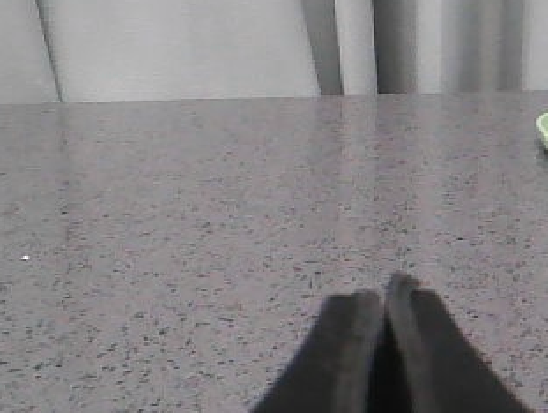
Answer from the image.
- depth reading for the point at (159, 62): 65.9 centimeters
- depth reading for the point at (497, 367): 30.1 centimeters
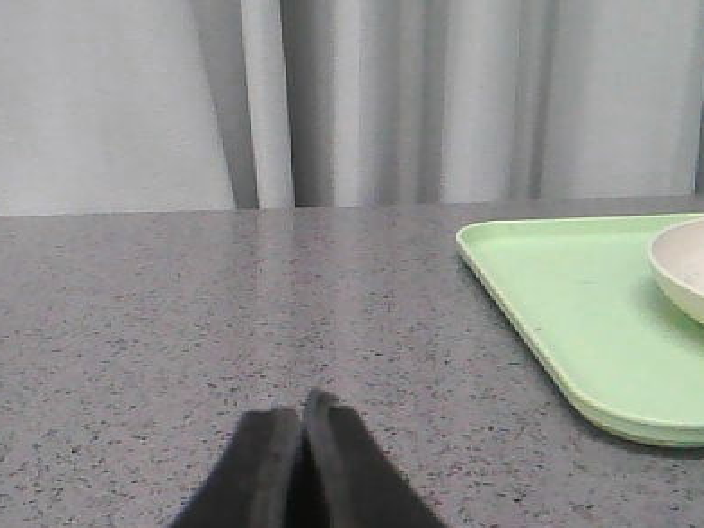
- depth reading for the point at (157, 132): 63.2 centimeters
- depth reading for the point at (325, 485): 9.7 centimeters
